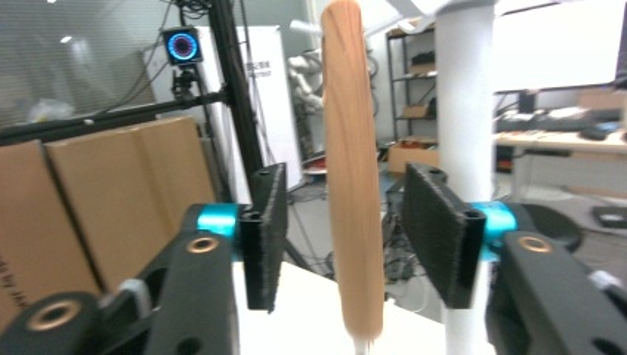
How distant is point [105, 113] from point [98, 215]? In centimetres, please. About 76.2 cm apart.
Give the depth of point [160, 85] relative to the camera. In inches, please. Roughly 98.3 in from the viewpoint.
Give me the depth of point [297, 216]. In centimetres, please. Looks like 251.8 cm.
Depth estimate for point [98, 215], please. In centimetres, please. About 163.4 cm.
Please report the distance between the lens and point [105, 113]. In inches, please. 44.1 in.
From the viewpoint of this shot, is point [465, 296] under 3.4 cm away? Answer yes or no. no
